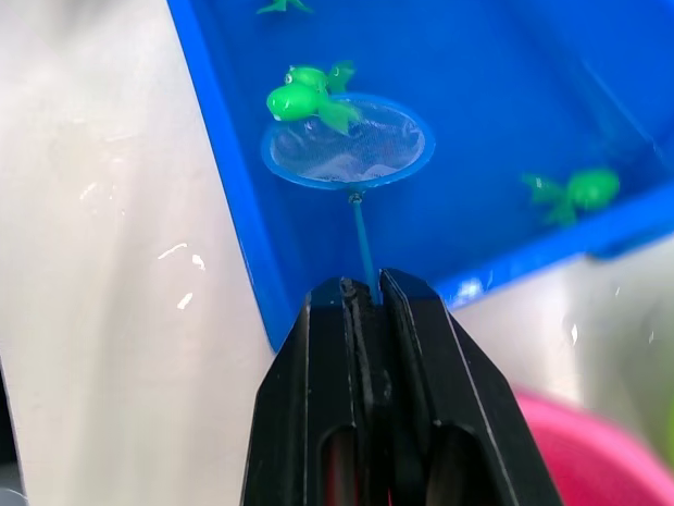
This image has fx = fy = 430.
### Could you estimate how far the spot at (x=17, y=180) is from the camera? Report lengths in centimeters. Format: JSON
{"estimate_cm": 27.9}

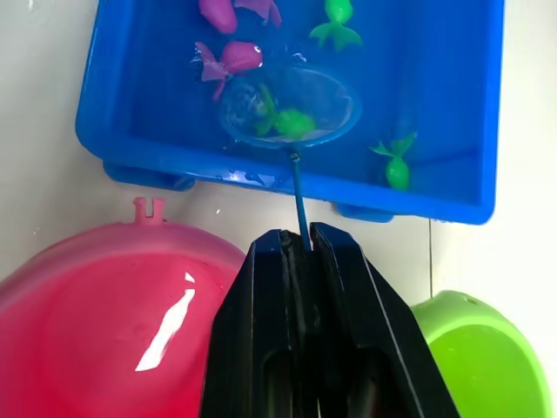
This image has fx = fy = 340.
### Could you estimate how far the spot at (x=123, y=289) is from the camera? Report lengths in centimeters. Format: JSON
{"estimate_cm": 18.2}

